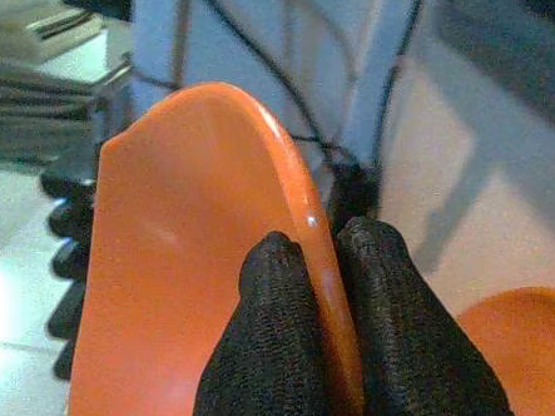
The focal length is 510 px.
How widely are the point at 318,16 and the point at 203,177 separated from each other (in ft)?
1.078

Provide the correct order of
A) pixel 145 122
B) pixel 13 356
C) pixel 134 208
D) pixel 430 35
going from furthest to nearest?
1. pixel 13 356
2. pixel 430 35
3. pixel 134 208
4. pixel 145 122

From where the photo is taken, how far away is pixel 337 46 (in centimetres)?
45.4

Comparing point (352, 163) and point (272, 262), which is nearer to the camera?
point (272, 262)

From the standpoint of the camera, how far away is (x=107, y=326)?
216 mm

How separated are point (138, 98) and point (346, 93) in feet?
0.631

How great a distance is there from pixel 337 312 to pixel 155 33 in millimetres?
410

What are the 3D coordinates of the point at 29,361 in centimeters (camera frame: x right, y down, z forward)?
(-42.0, 26.1, 84.4)

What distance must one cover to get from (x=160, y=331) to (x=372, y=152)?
319mm

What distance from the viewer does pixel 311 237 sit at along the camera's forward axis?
8.1cm

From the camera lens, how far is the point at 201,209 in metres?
0.175

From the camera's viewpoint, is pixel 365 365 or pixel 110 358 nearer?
pixel 365 365

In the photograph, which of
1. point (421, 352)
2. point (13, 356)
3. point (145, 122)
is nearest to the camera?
point (421, 352)

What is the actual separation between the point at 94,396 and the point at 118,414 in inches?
0.52

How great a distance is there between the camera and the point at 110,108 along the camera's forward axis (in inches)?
16.63

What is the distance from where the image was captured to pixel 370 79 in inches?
18.13

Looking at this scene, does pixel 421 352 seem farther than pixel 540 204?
No

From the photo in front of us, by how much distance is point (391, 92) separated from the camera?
44.5cm

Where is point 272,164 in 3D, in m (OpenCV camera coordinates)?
(-0.001, -0.008, 0.097)

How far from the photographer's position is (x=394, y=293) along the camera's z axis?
0.228 ft

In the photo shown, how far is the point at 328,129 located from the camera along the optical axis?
49.2cm

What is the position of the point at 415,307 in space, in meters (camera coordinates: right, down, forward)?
(0.019, 0.014, 0.068)

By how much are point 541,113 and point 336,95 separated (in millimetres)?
276
